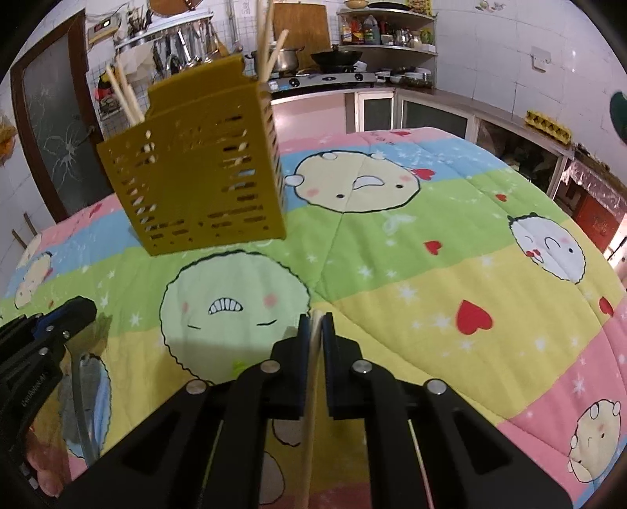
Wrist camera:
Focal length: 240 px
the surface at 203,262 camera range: 191 millimeters
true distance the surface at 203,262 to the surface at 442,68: 2058 millimeters
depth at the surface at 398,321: 138 millimeters
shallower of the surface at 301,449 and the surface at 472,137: The surface at 301,449
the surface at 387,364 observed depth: 120 millimeters
